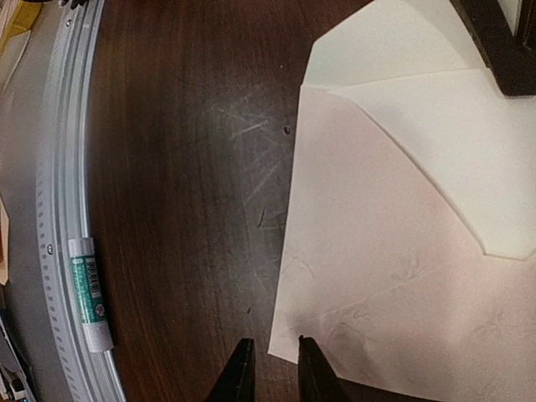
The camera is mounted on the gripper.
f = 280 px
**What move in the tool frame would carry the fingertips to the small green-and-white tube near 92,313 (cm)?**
It's 12.5 cm left, 4.8 cm down and 5.0 cm forward in the gripper's frame.

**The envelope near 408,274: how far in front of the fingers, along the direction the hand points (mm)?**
About 10 mm.

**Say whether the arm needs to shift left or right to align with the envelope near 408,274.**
Right!

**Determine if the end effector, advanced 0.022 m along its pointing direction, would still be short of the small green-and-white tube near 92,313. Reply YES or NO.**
YES.

